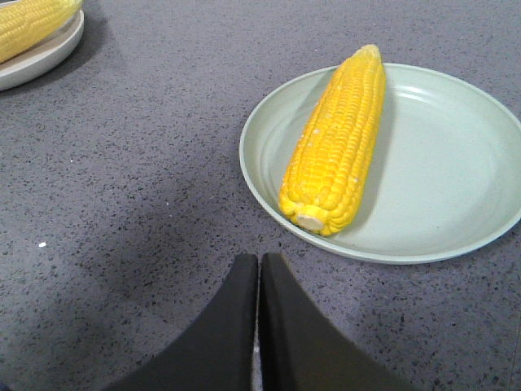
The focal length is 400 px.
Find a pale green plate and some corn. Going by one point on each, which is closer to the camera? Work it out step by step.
Pale green plate: pixel (442, 195), depth ≈ 27.7 cm
Corn: pixel (321, 193), depth ≈ 24.0 cm
Depths: 24.0 < 27.7
Closer: corn
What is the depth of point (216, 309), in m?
0.082
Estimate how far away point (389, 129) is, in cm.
31.9
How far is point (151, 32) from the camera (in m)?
0.456
